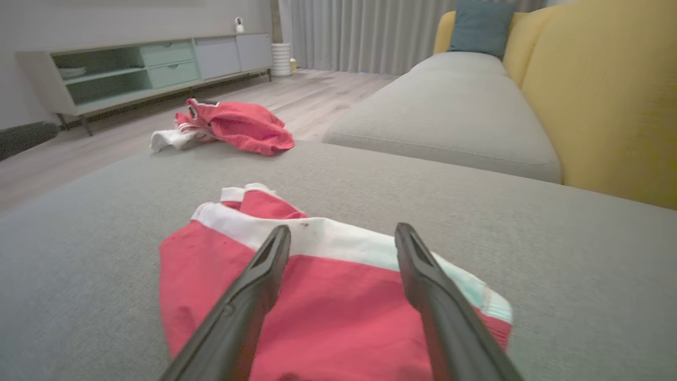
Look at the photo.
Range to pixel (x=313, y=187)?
~333 millimeters
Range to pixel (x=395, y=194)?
~316 millimeters
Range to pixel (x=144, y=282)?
~229 millimeters
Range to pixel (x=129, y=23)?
~1909 millimeters
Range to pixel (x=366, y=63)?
~3559 millimeters
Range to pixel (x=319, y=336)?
~146 millimeters
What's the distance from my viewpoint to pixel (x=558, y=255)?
~232 millimeters
